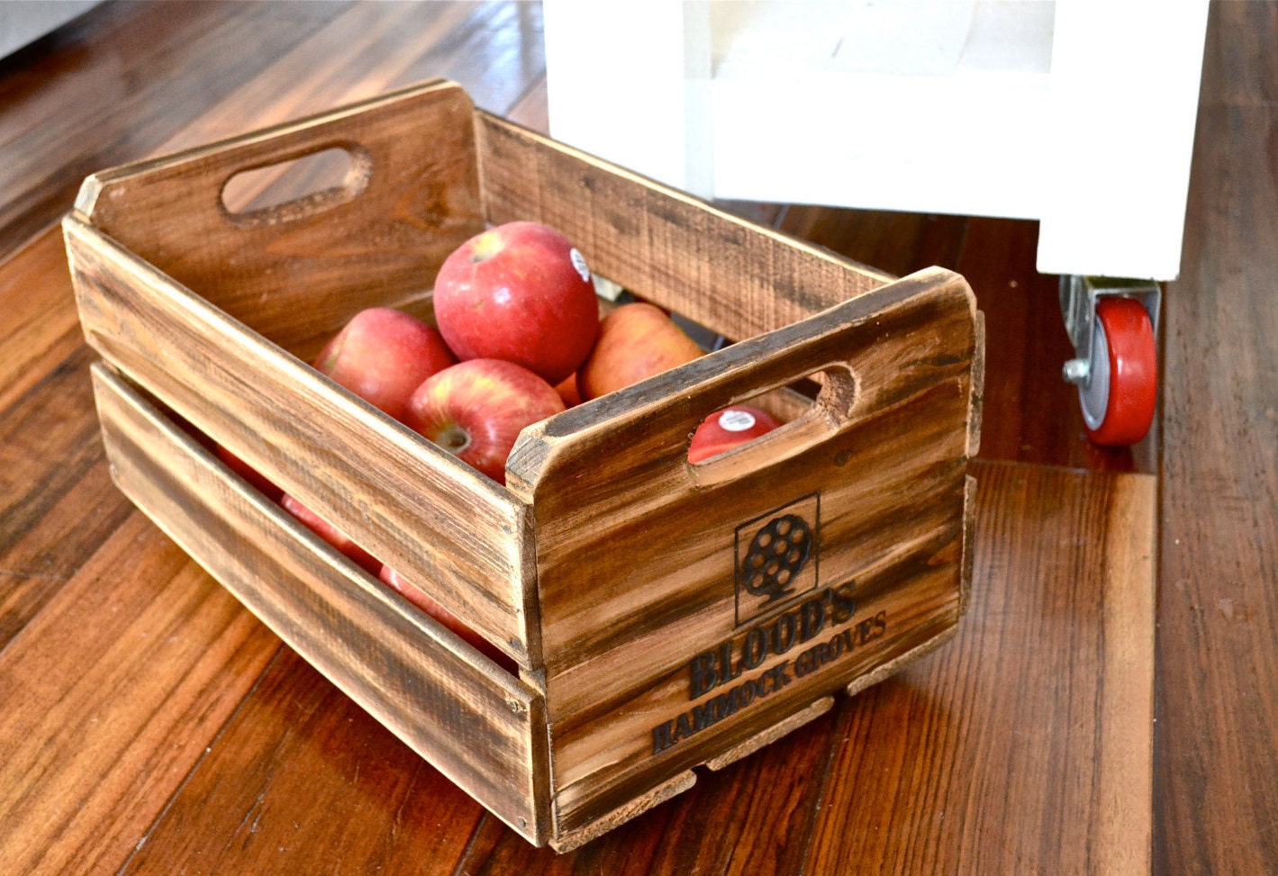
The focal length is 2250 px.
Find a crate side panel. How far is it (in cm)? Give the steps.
Position in the image: (707, 533)
Endpoints: (554, 736), (975, 318)
Size in pixels = √((975 − 554)² + (736 − 318)²) = 593 px
True size ≈ 26.7 cm
Depth = focal length × true size / size in pixels = 2250 × 26.7 / 593 = 101.3 cm
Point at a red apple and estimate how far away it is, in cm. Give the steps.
Position in the image: (519, 301)
Endpoints: (439, 267), (597, 333)
Size in pixels = √((597 − 439)² + (333 − 267)²) = 171 px
True size ≈ 9.0 cm
Depth = focal length × true size / size in pixels = 2250 × 9.0 / 171 = 118.4 cm
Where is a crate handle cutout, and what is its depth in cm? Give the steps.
Position in the image: (790, 429)
Endpoints: (697, 483), (856, 384)
Size in pixels = √((856 − 697)² + (483 − 384)²) = 187 px
True size ≈ 8.4 cm
Depth = focal length × true size / size in pixels = 2250 × 8.4 / 187 = 101.1 cm
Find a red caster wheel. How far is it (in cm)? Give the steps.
Position in the image: (1119, 374)
Endpoints: (1116, 446), (1125, 298)
Size in pixels = √((1125 − 1116)² + (446 − 298)²) = 148 px
True size ≈ 8.6 cm
Depth = focal length × true size / size in pixels = 2250 × 8.6 / 148 = 130.7 cm
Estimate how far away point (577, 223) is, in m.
1.299
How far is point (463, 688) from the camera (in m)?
1.007
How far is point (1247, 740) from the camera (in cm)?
109.8
